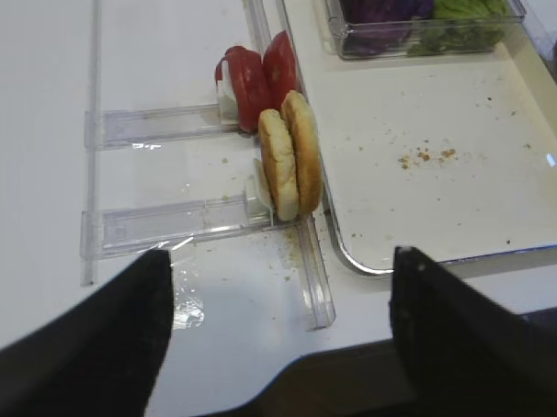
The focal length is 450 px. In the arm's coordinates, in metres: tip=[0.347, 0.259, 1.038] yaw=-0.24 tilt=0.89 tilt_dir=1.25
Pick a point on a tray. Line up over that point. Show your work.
Tray: pixel (455, 143)
Going straight down, the gripper lands at: (250, 372)
Error right in the image: about 0.190 m
Error up in the image: about 0.199 m
Image right, in the arm's axes = (cos(yaw), sin(yaw)) = (cos(-0.24), sin(-0.24)) = (0.971, -0.238)
Image up, in the arm's axes = (-sin(yaw), cos(yaw)) = (0.238, 0.971)
Move = error right * image right + error up * image up = 0.190 * (0.971, -0.238) + 0.199 * (0.238, 0.971) = (0.232, 0.148) m
Target = tip + move = (0.347, 0.259) + (0.232, 0.148) = (0.579, 0.407) m
Length of the move = sqrt(0.232^2 + 0.148^2) = 0.275 m
Lined up already (within 0.02 m)? 0.275 >= 0.02, so no
